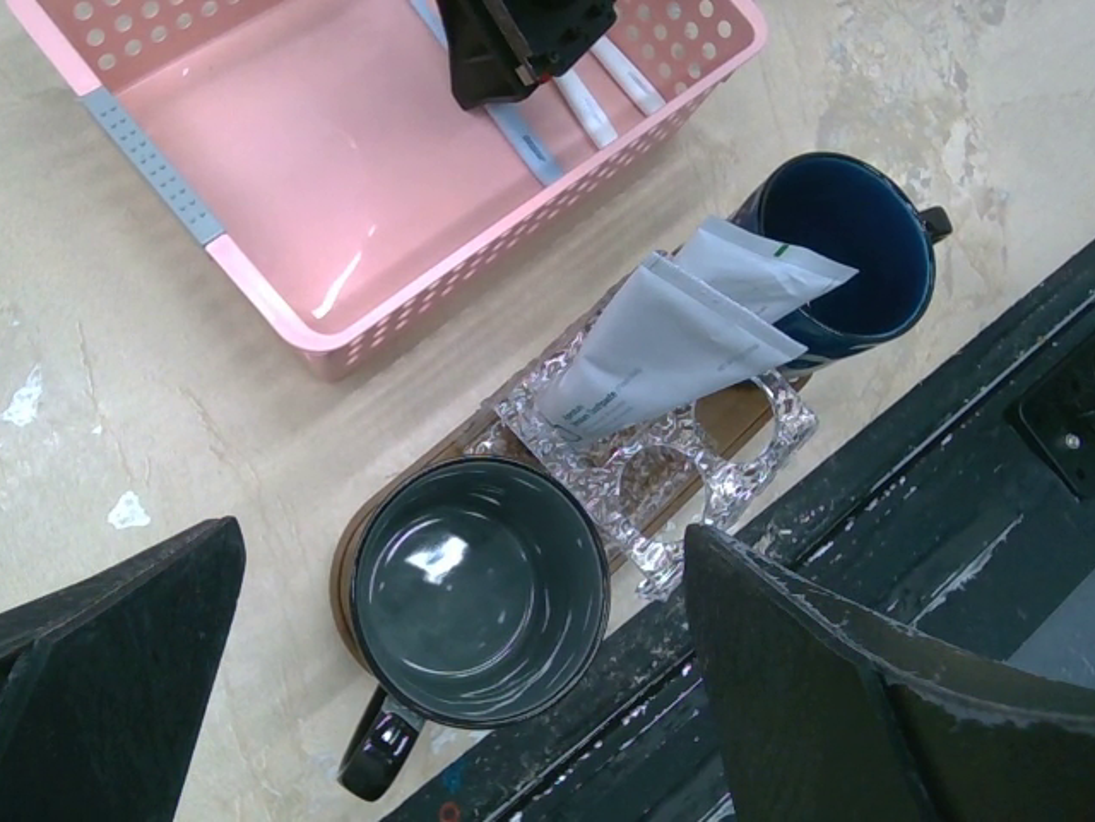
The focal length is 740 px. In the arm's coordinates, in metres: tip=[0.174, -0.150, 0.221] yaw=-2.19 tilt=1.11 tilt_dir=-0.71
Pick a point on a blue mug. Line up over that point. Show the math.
Blue mug: at (827, 206)
Going straight down, the gripper lands at: (400, 577)
Gap right in the image ≈ 0.189 m
Gap up in the image ≈ 0.170 m
Image right, in the arm's axes = (cos(yaw), sin(yaw)) = (cos(-2.19), sin(-2.19)) = (-0.580, -0.814)
Image up, in the arm's axes = (-sin(yaw), cos(yaw)) = (0.814, -0.580)
Move = gap right · image right + gap up · image up = 0.189 · (-0.580, -0.814) + 0.170 · (0.814, -0.580) = (0.029, -0.252) m
Goal = tip + move = (0.174, -0.150) + (0.029, -0.252) = (0.203, -0.402) m
Length of the move = √(0.029² + (-0.252)²) = 0.254 m
Lined up already (within 0.02 m)? 0.254 ≥ 0.02, so no
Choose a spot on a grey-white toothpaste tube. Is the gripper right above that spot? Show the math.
Grey-white toothpaste tube: at (676, 343)
Going straight down, the gripper lands at: (400, 577)
Gap right in the image ≈ 0.067 m
Gap up in the image ≈ 0.060 m
Image right, in the arm's axes = (cos(yaw), sin(yaw)) = (cos(-2.19), sin(-2.19)) = (-0.580, -0.814)
Image up, in the arm's axes = (-sin(yaw), cos(yaw)) = (0.814, -0.580)
Move = gap right · image right + gap up · image up = 0.067 · (-0.580, -0.814) + 0.060 · (0.814, -0.580) = (0.010, -0.089) m
Goal = tip + move = (0.174, -0.150) + (0.010, -0.089) = (0.184, -0.239) m
Length of the move = √(0.010² + (-0.089)²) = 0.090 m
Lined up (within 0.02 m)? 0.090 ≥ 0.02, so no
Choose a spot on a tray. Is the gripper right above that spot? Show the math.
Tray: at (353, 196)
Going straight down, the gripper lands at: (400, 577)
Gap right in the image ≈ -0.031 m
Gap up in the image ≈ 0.200 m
Image right, in the arm's axes = (cos(yaw), sin(yaw)) = (cos(-2.19), sin(-2.19)) = (-0.580, -0.814)
Image up, in the arm's axes = (-sin(yaw), cos(yaw)) = (0.814, -0.580)
Move = gap right · image right + gap up · image up = -0.031 · (-0.580, -0.814) + 0.200 · (0.814, -0.580) = (0.181, -0.091) m
Goal = tip + move = (0.174, -0.150) + (0.181, -0.091) = (0.355, -0.241) m
Length of the move = √(0.181² + (-0.091)²) = 0.203 m
Lined up (within 0.02 m)? 0.203 ≥ 0.02, so no
